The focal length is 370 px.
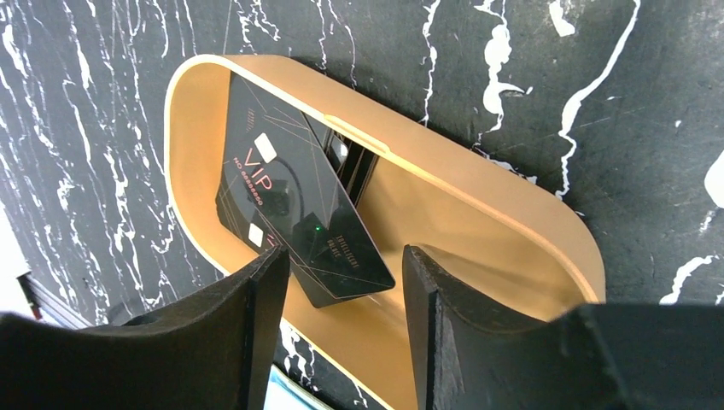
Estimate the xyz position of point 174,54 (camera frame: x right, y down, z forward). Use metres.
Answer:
(-0.110, -0.090, 0.214)

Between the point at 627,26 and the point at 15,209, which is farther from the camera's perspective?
the point at 15,209

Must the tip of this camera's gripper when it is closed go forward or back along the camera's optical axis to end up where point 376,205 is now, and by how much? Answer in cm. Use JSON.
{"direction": "forward", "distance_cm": 1.9}

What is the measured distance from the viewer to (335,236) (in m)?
0.153

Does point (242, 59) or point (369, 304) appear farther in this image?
point (369, 304)

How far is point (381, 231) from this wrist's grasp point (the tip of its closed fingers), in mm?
29

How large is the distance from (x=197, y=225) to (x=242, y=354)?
123mm

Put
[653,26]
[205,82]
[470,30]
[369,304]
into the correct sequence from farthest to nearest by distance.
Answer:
[369,304], [205,82], [470,30], [653,26]

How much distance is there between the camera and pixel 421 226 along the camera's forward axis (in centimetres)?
16.0

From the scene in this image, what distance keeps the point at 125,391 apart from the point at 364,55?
0.452 feet

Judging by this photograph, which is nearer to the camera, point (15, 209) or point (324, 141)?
point (324, 141)

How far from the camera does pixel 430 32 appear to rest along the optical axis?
0.438 feet

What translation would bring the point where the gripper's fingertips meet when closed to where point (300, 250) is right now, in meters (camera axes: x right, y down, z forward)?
(-0.020, 0.001, 0.020)

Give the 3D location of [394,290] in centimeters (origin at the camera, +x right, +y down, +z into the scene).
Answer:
(1.5, 4.0, 18.0)

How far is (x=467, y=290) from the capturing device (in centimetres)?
9.4

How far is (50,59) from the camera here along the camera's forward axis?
0.299 m

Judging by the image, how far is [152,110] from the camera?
0.810 ft

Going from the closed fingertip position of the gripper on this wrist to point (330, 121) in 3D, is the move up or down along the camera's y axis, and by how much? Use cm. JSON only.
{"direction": "up", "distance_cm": 4.6}

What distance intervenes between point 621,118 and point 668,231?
3.9 centimetres

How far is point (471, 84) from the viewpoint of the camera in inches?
5.22

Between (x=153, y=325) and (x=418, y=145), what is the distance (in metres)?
0.088

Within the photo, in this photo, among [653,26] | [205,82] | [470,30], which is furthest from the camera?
[205,82]

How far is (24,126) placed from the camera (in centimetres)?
38.3

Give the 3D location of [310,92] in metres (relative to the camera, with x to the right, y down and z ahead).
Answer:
(-0.019, -0.041, 0.131)

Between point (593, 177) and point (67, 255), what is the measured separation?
567mm

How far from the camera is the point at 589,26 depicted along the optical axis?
109 millimetres

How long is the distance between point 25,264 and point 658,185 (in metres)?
0.816
